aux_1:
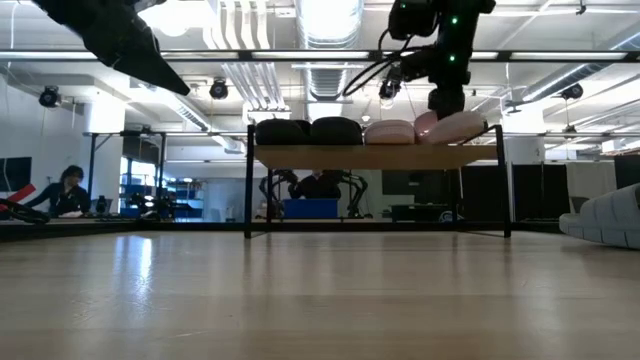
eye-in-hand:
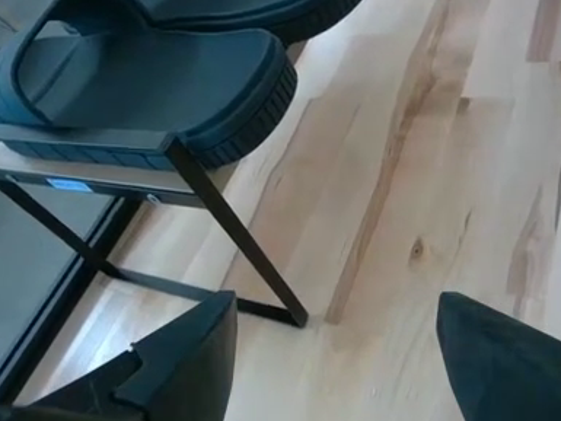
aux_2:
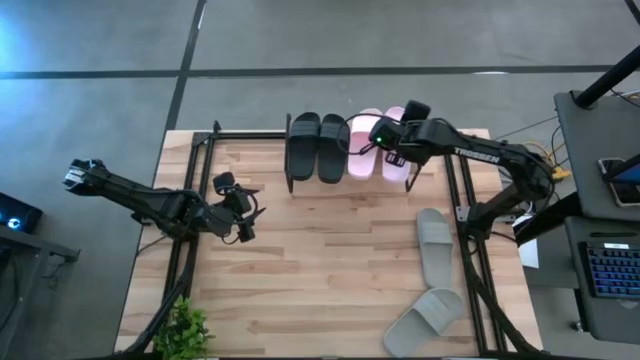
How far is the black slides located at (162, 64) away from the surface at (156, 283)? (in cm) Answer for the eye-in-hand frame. 20.3
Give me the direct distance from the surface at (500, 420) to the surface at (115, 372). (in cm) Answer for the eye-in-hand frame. 6.3
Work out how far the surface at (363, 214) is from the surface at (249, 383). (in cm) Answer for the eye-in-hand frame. 14.8
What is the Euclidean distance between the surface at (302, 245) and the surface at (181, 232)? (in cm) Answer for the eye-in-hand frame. 11.9
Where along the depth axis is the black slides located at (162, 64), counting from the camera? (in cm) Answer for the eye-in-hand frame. 24.5
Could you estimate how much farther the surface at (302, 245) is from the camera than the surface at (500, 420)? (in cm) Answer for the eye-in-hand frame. 28.4
